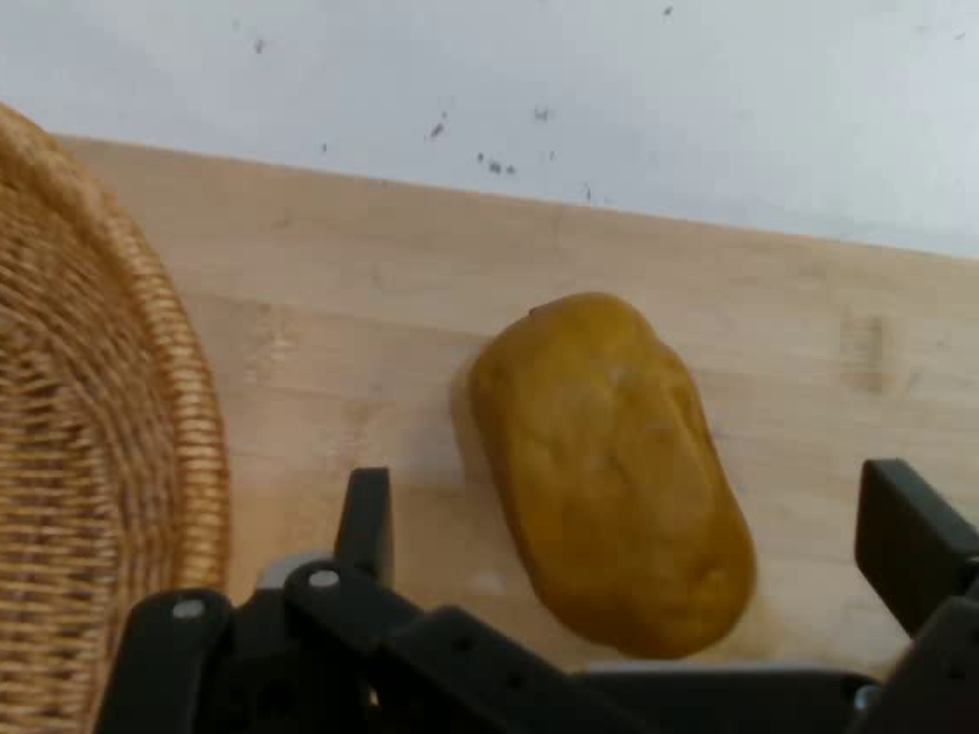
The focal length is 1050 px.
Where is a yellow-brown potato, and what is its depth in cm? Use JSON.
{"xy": [615, 476], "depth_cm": 24.7}
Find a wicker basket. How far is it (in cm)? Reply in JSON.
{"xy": [26, 424], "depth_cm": 30.5}
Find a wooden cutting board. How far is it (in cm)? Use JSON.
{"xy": [339, 301], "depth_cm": 31.4}
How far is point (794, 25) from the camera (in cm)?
35.4
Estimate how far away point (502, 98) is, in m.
0.352
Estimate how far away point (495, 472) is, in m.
0.268
